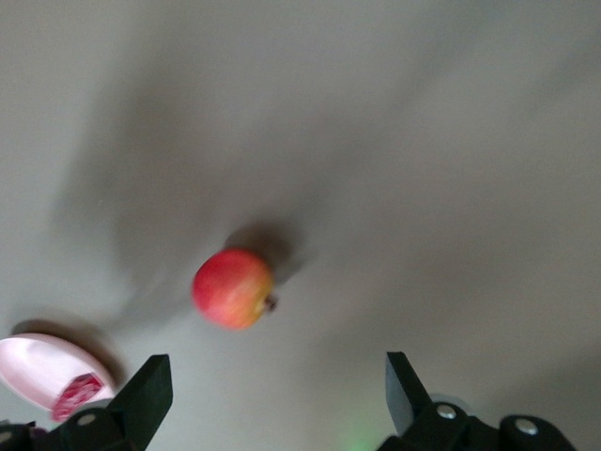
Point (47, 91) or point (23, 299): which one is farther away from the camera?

It's point (23, 299).

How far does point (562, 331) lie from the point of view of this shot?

I'd estimate 37.0 centimetres.

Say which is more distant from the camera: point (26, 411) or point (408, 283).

Point (26, 411) is more distant.

